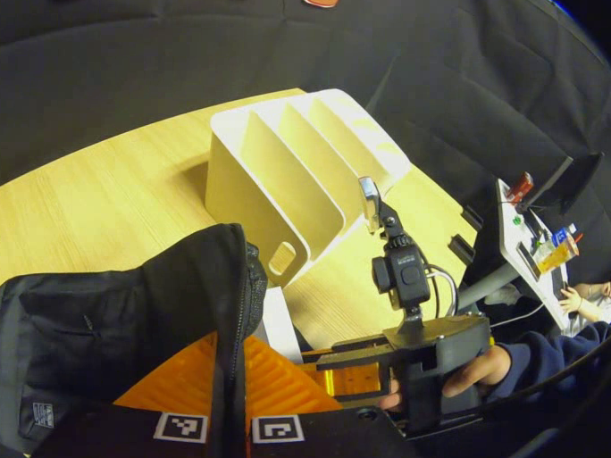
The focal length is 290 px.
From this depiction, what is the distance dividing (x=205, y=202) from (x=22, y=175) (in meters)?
0.42

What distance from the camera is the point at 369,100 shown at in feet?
4.00

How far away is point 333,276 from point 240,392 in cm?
44.9

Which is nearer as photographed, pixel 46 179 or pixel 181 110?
pixel 46 179

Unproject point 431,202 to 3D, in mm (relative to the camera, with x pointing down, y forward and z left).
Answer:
(-86, 793, -383)

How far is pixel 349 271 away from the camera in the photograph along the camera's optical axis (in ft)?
1.77

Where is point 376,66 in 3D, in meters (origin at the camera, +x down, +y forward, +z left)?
(-0.806, 1.073, -0.377)

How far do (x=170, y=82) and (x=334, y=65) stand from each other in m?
0.64

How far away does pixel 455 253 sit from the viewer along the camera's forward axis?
70.4 cm

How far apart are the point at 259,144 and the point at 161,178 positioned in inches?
8.94

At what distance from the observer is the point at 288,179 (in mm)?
437

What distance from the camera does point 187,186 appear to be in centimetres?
51.7

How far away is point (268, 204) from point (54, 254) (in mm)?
377

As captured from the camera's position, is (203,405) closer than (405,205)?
Yes

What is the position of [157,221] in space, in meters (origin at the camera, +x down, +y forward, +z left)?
(-0.014, 0.452, 0.257)

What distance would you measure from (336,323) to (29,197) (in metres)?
0.65

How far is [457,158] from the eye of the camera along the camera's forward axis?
3.827ft

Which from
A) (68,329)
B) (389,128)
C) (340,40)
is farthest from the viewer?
(389,128)

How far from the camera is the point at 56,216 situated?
373 millimetres

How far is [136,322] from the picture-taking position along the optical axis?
29.1 centimetres

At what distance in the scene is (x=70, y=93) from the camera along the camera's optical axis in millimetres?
317

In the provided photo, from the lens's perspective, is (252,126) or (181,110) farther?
(181,110)

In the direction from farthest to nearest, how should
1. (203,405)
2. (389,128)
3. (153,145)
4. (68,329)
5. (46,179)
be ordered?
(389,128), (153,145), (46,179), (68,329), (203,405)
